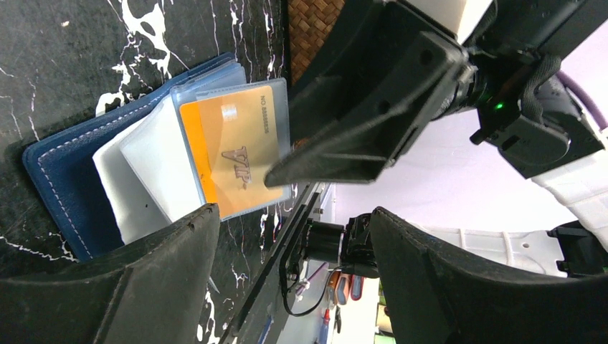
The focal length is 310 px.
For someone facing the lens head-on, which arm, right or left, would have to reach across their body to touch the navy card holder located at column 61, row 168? left
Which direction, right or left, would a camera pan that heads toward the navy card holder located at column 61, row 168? left
